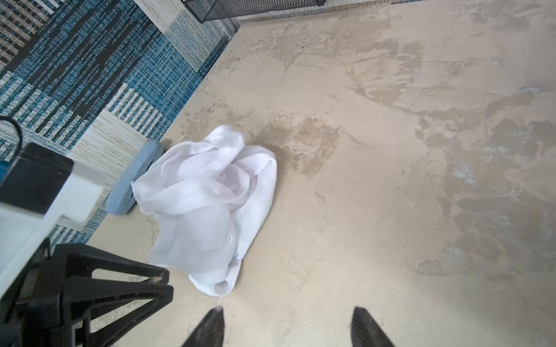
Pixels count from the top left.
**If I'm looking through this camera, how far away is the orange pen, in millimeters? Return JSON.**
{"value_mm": null}

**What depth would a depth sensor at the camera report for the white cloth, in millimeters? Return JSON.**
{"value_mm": 280}

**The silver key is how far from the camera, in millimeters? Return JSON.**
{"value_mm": null}

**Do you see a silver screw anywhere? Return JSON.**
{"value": false}

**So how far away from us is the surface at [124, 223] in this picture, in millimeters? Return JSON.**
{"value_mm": 492}

